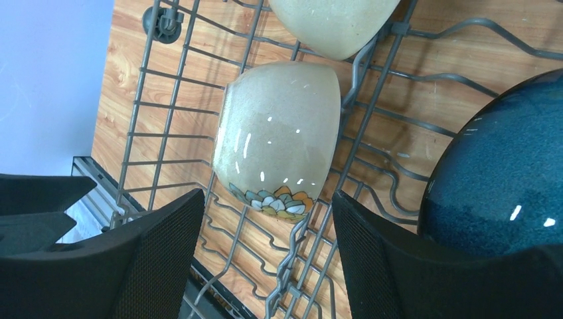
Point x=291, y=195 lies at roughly 16.3 cm from the camera.
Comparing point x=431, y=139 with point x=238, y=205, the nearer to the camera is point x=431, y=139.
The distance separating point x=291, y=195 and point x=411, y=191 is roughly 9.9 cm.
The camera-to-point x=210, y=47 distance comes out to 33.6 cm.
